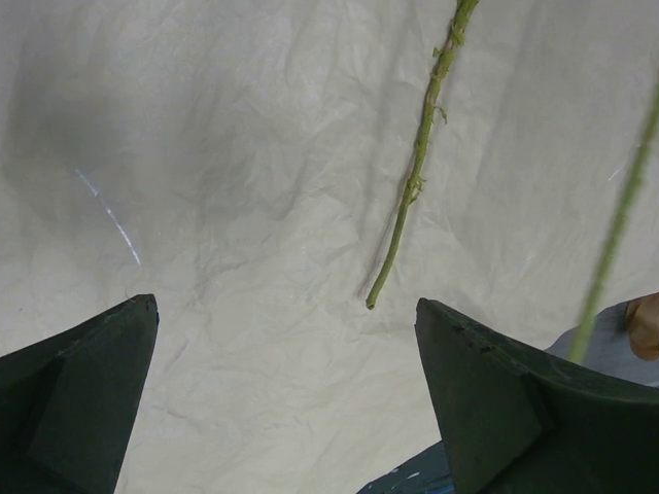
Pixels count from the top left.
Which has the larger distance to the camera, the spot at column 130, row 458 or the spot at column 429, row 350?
spot at column 130, row 458
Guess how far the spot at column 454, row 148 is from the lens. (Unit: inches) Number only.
10.4
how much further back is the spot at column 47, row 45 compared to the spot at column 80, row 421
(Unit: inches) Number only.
2.0
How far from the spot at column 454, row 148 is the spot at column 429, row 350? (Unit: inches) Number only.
6.3
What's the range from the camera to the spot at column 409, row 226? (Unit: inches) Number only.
10.5
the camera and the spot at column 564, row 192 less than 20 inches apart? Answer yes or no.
yes
